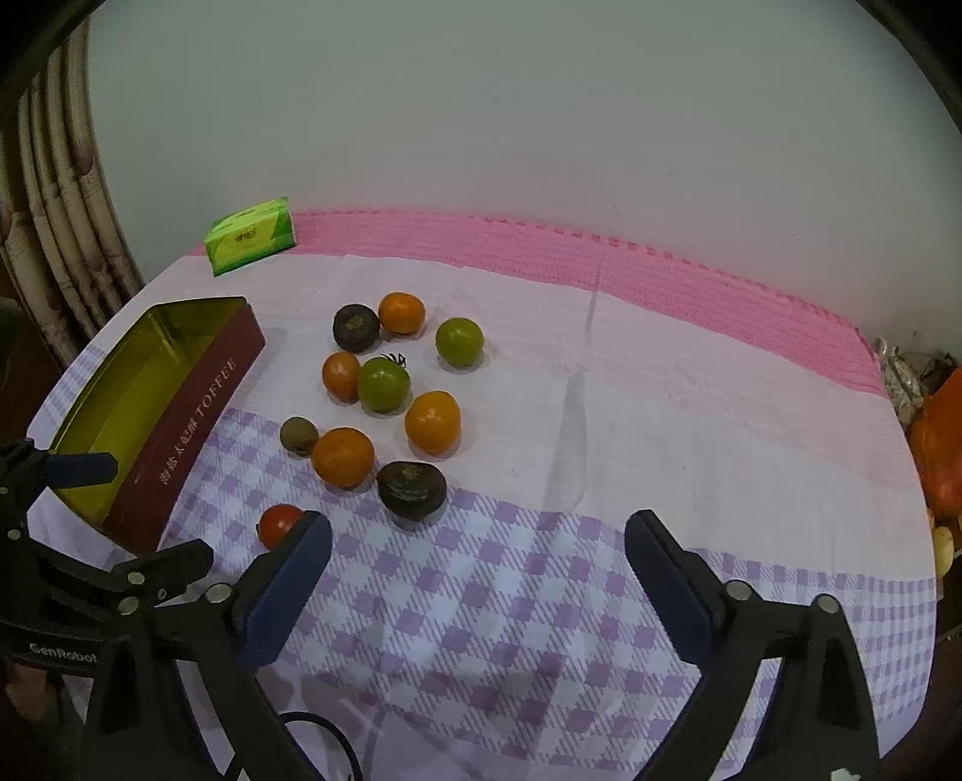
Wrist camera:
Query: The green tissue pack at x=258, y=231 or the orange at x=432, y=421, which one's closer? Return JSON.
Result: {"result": "orange"}
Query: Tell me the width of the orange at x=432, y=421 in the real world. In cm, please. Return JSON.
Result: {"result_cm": 3.4}
